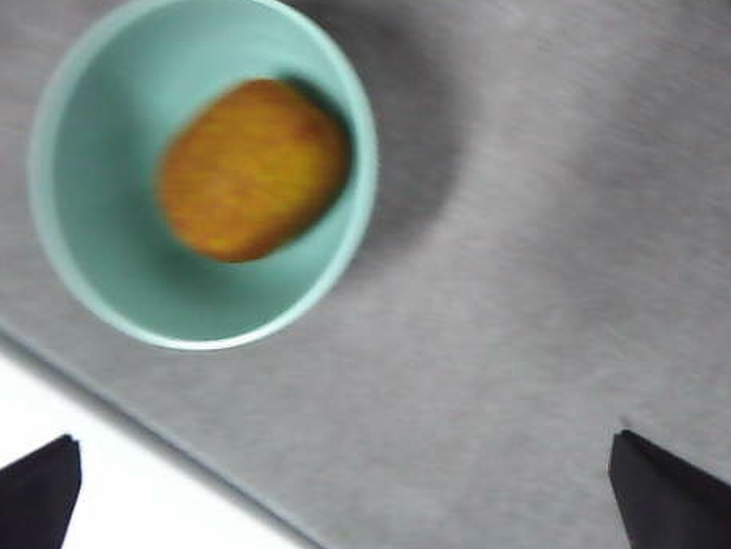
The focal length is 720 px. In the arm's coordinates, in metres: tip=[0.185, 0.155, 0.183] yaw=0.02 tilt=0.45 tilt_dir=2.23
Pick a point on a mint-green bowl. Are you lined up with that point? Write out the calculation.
Mint-green bowl: at (85, 244)
Going straight down, the gripper lands at: (460, 356)
Gap right in the image ~ -0.128 m
Gap up in the image ~ 0.041 m
Image right, in the arm's axes = (cos(yaw), sin(yaw)) = (cos(0.02), sin(0.02)) = (1.000, 0.020)
Image up, in the arm's axes = (-sin(yaw), cos(yaw)) = (-0.020, 1.000)
Move = gap right * image right + gap up * image up = -0.128 * (1.000, 0.020) + 0.041 * (-0.020, 1.000) = (-0.129, 0.038) m
Target = tip + move = (0.185, 0.155) + (-0.129, 0.038) = (0.056, 0.193) m
Length of the move = sqrt((-0.129)**2 + 0.038**2) = 0.134 m
Lined up (within 0.02 m)? 0.134 >= 0.02, so no
